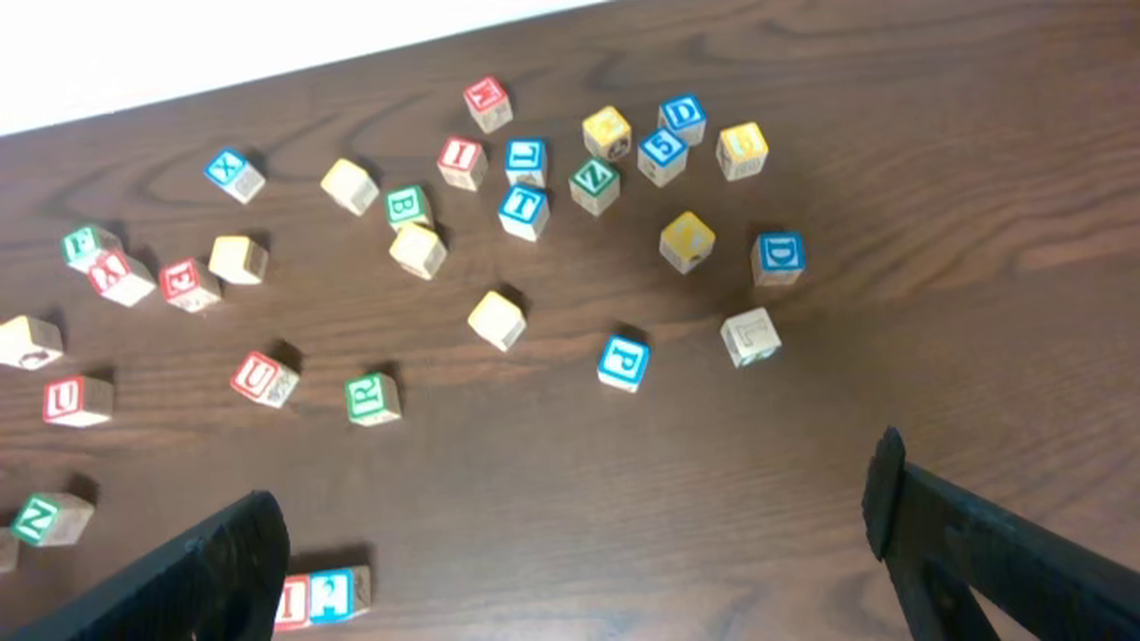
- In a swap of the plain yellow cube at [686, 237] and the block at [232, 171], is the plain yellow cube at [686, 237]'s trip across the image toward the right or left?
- Left
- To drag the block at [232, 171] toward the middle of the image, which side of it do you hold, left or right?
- Right
